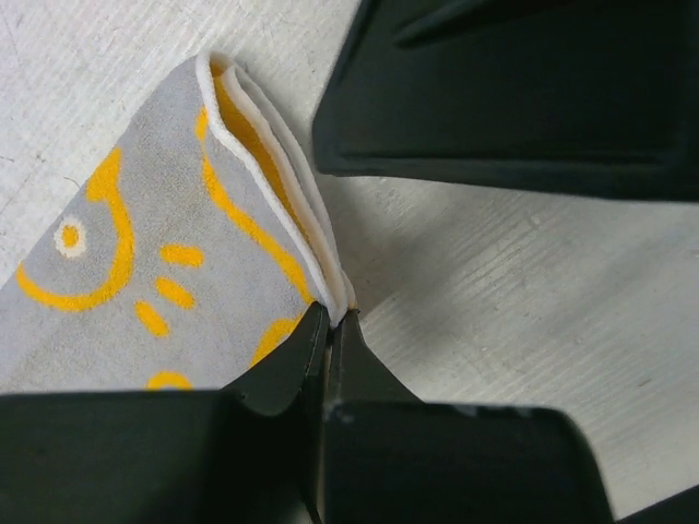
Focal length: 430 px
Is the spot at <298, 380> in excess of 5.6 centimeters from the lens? Yes.
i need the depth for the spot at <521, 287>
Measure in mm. About 182 millimeters.
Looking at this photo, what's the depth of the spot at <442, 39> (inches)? About 2.9 inches.
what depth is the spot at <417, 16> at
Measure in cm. About 7.6 centimeters.
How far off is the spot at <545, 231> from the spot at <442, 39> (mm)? About 121 millimeters.
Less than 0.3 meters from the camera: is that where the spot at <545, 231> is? Yes.
